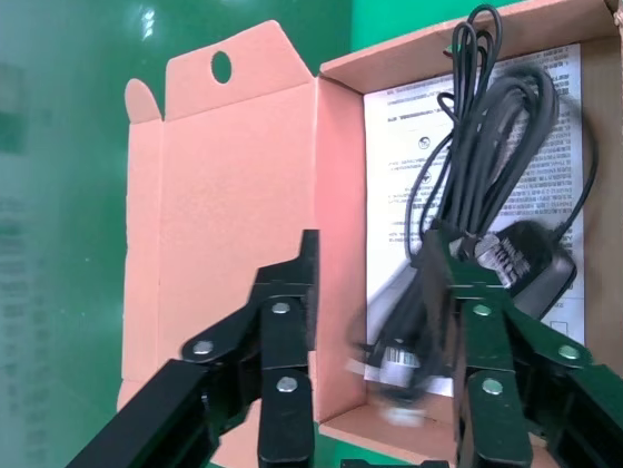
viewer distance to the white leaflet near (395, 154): 0.311 metres
